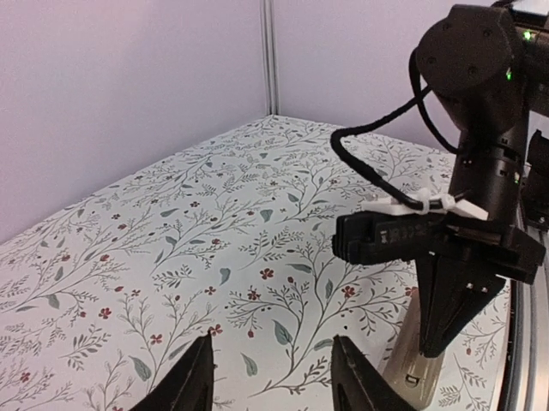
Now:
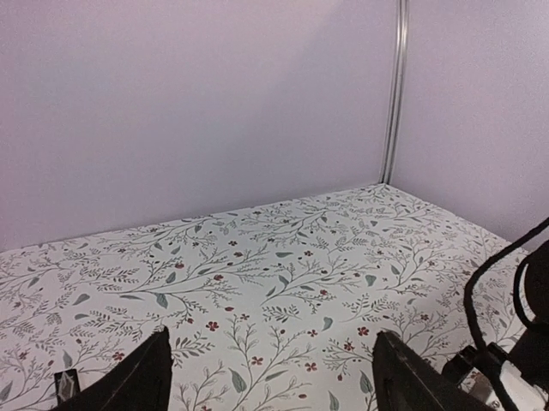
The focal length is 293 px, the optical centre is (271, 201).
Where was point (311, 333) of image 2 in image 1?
[209, 291]
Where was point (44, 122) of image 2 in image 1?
out of view
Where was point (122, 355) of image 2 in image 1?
[28, 375]
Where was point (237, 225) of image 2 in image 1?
[119, 196]
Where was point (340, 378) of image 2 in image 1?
[250, 334]
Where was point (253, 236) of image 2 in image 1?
[136, 203]
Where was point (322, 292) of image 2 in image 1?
[214, 242]
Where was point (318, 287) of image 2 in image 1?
[209, 237]
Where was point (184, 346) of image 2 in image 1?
[82, 344]
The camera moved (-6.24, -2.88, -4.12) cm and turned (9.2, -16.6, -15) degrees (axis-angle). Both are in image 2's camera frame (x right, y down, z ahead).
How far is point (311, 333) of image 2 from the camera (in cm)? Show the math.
In image 1: (209, 291)
Lens distortion: too large to triangulate
Estimated depth ≈ 34.7 cm
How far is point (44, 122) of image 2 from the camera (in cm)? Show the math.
In image 1: out of view, so can't triangulate
Estimated depth ≈ 41.6 cm
